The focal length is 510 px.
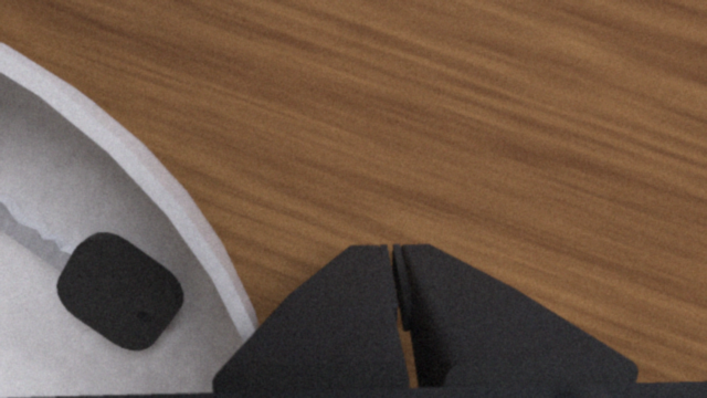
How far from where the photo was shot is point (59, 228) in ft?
0.394

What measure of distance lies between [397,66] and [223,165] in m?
0.043

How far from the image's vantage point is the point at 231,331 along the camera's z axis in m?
0.108

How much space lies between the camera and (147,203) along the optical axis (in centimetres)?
11.1

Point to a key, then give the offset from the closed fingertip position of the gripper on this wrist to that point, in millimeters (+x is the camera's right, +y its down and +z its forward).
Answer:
[103,280], offset (-66, 7, 15)

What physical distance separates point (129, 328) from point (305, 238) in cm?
5.1

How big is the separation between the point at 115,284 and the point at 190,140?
0.132 feet

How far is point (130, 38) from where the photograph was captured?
0.101 m

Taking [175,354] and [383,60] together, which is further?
[175,354]

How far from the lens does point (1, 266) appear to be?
12.9 centimetres

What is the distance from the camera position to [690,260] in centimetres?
9.9

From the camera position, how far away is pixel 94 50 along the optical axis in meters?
0.104

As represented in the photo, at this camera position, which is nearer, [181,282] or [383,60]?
[383,60]

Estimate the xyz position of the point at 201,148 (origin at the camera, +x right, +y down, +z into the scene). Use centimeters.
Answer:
(-3.2, -1.1, 10.8)

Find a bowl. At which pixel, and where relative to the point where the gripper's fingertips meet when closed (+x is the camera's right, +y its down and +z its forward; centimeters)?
(84, 207), offset (-6.9, -1.0, 1.2)

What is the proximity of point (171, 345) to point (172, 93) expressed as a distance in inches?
2.55

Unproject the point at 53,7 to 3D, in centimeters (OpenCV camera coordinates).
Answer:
(-6.0, -3.8, 10.1)

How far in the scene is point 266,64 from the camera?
0.322ft

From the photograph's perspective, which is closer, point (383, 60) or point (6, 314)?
point (383, 60)
